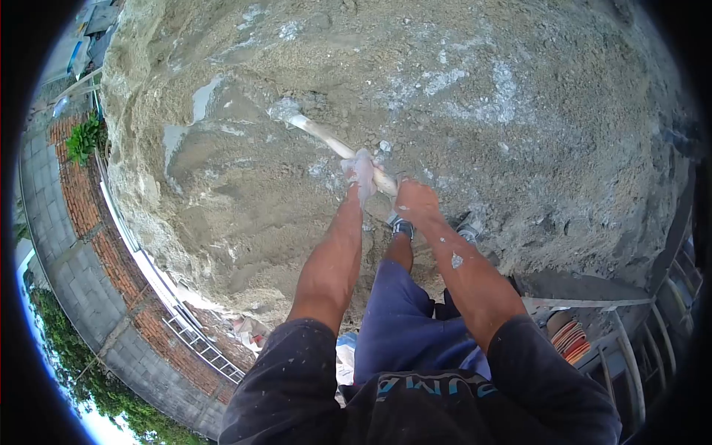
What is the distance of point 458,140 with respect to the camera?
2.271 ft

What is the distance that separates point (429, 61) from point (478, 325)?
2.353 feet

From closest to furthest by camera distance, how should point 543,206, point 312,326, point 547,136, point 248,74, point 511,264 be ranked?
point 312,326
point 547,136
point 248,74
point 543,206
point 511,264

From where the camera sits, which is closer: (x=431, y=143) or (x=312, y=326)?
(x=312, y=326)

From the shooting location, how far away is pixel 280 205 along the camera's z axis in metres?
0.932

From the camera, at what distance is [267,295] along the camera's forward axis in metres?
0.840

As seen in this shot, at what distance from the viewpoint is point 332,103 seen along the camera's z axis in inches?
27.88

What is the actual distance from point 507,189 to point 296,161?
2.620 ft

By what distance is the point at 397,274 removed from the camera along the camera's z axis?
0.637 metres

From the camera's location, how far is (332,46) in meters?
0.546

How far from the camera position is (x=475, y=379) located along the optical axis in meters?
0.211

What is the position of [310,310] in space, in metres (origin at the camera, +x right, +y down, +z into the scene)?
(-0.065, 0.119, 0.267)

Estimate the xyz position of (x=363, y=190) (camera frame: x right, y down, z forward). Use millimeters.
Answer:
(4, -52, 463)

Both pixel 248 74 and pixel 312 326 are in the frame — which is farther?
pixel 248 74

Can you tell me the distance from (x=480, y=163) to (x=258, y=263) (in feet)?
2.932

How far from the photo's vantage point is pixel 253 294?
801mm

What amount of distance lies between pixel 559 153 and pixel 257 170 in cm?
106.5

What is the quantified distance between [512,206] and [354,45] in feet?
2.457

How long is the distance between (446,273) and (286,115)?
62.2cm

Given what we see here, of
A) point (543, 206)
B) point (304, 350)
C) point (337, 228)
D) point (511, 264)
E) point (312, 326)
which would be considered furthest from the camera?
point (511, 264)

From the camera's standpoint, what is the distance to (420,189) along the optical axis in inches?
17.40

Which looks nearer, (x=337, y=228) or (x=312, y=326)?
(x=312, y=326)

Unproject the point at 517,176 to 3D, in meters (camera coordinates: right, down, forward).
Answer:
(0.503, -0.128, 0.605)
